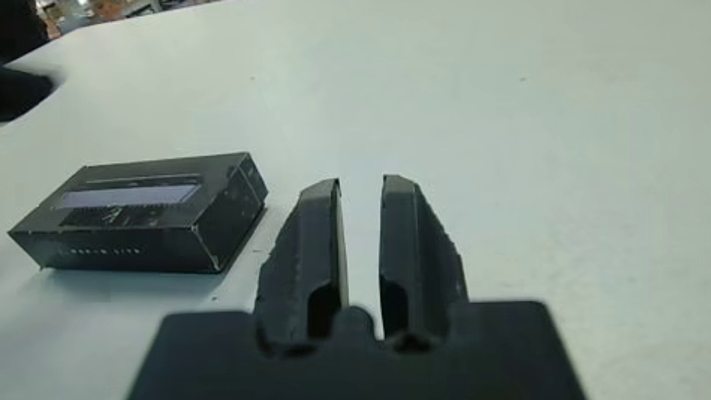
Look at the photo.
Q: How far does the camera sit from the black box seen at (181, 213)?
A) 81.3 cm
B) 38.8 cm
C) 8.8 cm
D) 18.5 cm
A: D
